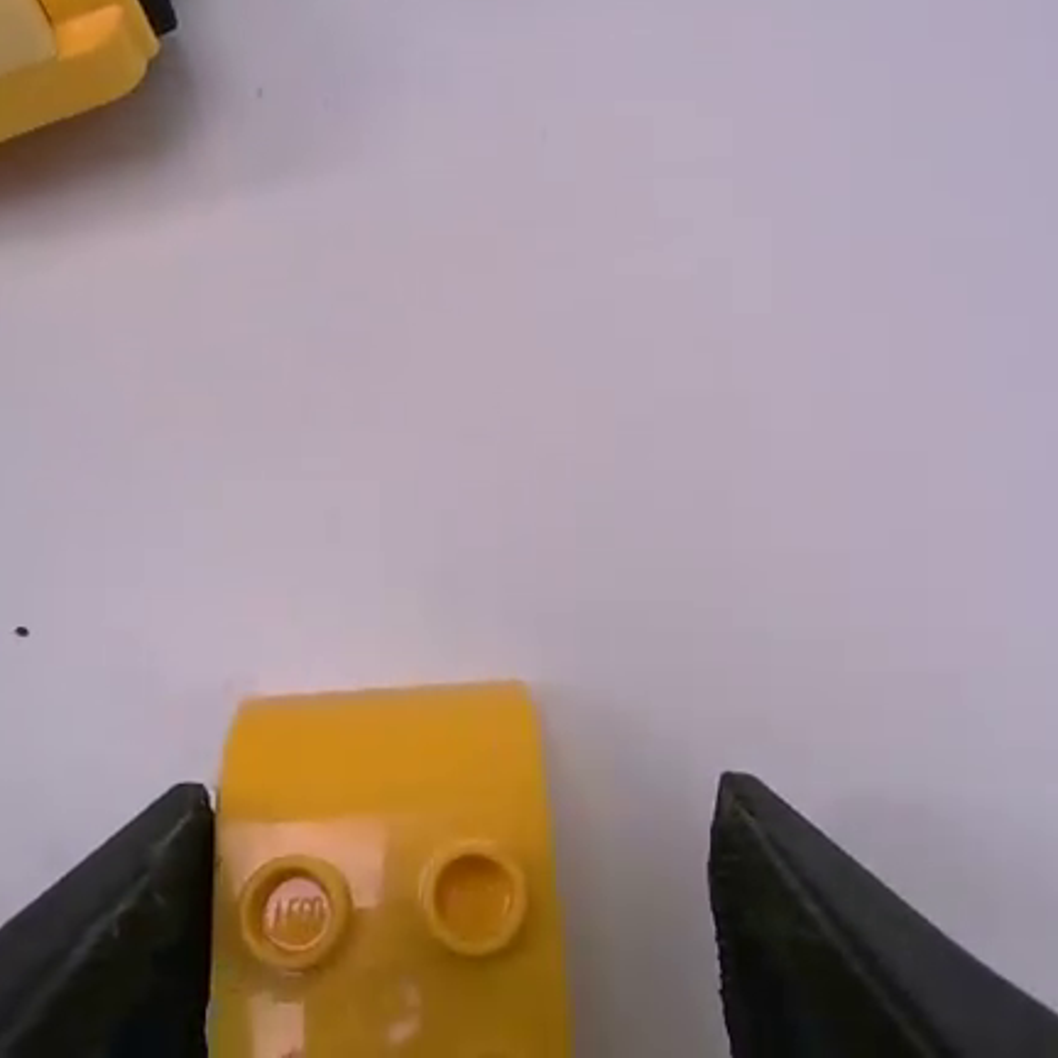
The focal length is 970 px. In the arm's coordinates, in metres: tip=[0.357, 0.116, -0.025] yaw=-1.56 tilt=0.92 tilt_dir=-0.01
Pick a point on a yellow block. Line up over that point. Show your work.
Yellow block: pixel (385, 777)
Going straight down, the gripper lands at: (468, 833)
Offset right in the image ≈ -0.008 m
Offset up in the image ≈ 0.004 m
Image right, in the arm's axes = (cos(yaw), sin(yaw)) = (cos(-1.56), sin(-1.56)) = (0.011, -1.000)
Image up, in the arm's axes = (-sin(yaw), cos(yaw)) = (1.000, 0.011)
Move = offset right * image right + offset up * image up = -0.008 * (0.011, -1.000) + 0.004 * (1.000, 0.011) = (0.004, 0.008) m
Target = tip + move = (0.357, 0.116) + (0.004, 0.008) = (0.361, 0.124) m
Length of the move = sqrt(0.004^2 + 0.008^2) = 0.009 m
Lined up before the move (within 0.02 m)? 0.009 < 0.02, so yes
